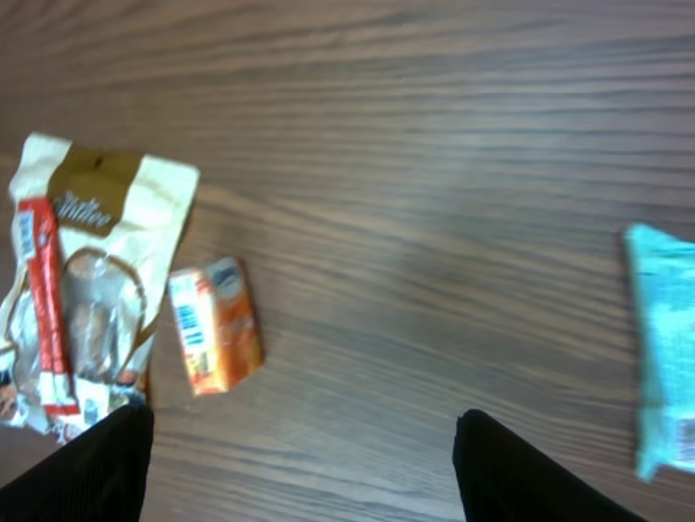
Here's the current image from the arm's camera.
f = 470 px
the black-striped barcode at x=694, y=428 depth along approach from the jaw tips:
9.8cm.
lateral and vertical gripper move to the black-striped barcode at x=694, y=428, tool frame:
18.5cm to the right / 9.5cm down.
